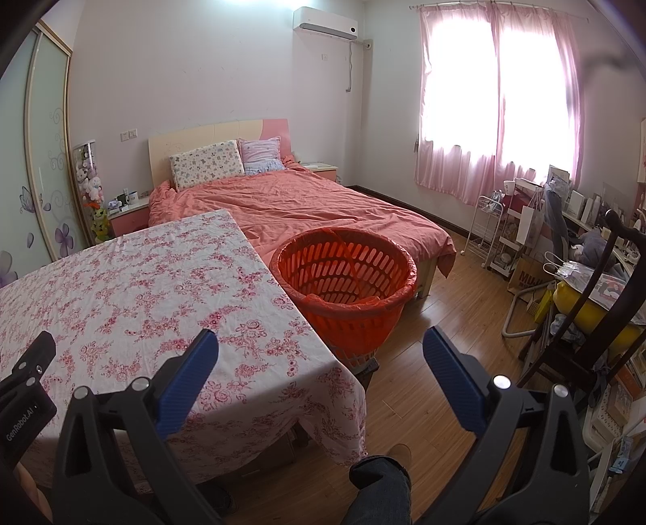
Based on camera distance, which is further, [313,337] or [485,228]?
[485,228]

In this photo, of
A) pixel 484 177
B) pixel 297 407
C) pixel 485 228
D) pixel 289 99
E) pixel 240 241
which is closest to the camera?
pixel 297 407

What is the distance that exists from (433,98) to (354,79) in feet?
3.933

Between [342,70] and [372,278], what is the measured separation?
10.370 ft

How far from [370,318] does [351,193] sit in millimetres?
1487

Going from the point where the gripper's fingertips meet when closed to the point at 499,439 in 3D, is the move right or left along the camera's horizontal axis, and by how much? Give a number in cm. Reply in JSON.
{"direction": "right", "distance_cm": 4.7}

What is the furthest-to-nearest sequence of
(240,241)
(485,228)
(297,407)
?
(485,228), (240,241), (297,407)

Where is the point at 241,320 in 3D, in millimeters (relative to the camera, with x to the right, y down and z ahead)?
(-109, 76, 320)

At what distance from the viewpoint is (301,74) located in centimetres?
225.8

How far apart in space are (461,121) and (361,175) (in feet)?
5.519

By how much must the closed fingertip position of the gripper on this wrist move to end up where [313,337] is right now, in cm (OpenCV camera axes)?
(-1.0, 5.6, 17.2)

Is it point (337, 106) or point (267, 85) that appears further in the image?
point (337, 106)

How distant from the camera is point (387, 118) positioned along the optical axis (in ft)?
8.718

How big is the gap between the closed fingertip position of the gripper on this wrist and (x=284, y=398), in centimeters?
17.3

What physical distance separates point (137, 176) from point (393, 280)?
2.497 metres

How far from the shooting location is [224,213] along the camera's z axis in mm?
656

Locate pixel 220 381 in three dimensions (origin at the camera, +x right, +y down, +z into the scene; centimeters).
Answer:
(-11.1, 13.0, 23.5)

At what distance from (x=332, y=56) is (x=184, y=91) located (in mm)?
1831

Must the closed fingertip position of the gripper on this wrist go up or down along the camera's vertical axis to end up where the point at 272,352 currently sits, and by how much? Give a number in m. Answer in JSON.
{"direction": "down", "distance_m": 0.069}

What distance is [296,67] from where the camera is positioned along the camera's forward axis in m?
2.183

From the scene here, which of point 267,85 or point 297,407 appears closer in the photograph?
point 297,407

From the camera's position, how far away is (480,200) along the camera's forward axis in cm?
181.6

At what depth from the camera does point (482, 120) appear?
1676mm

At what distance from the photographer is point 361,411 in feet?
1.123

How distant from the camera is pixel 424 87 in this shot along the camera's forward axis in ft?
6.630

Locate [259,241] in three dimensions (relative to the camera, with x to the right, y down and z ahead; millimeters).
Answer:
(-269, -97, 1060)

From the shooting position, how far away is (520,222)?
1.392m
